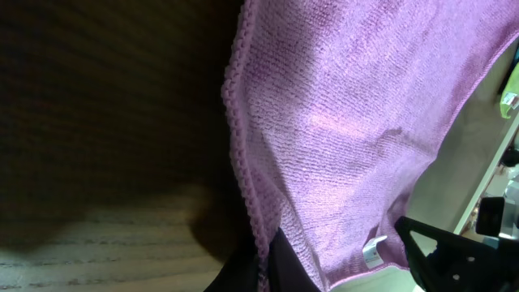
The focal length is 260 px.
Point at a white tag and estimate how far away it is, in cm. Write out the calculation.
Location: (374, 260)
Endpoints: (371, 268), (375, 237)
Size in the image = √((375 − 371)² + (268 − 237)²) = 31 px
Physical size ≈ 3.3 cm
Distance = focal length × physical size / size in the image = 260 × 3.3 / 31 = 27.7 cm
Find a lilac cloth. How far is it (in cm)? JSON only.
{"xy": [355, 73], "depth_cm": 13.9}
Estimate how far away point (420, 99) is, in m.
0.21
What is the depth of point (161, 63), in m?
0.08
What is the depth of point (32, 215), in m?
0.07
